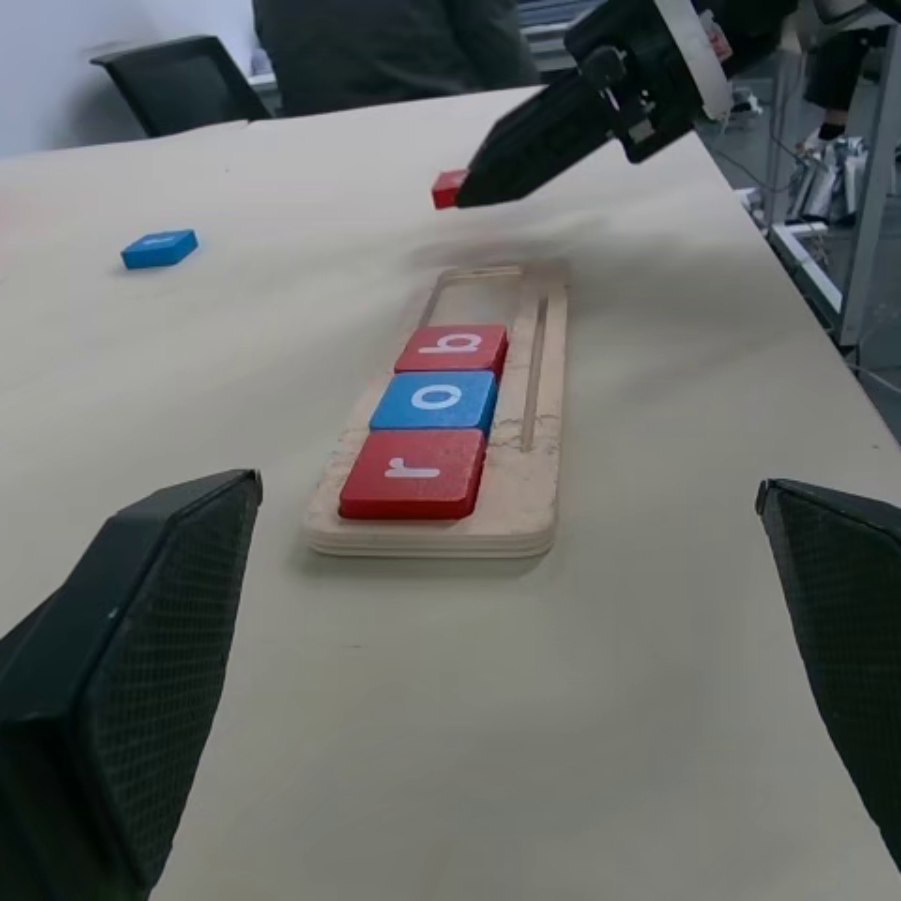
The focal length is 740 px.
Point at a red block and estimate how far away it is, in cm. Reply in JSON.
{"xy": [447, 183], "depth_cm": 33.1}
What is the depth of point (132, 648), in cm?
6.3
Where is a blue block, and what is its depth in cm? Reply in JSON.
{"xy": [417, 398], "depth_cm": 19.5}
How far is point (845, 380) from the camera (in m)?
0.20
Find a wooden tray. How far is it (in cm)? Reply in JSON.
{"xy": [515, 517], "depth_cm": 15.7}
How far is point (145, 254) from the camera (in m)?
0.36
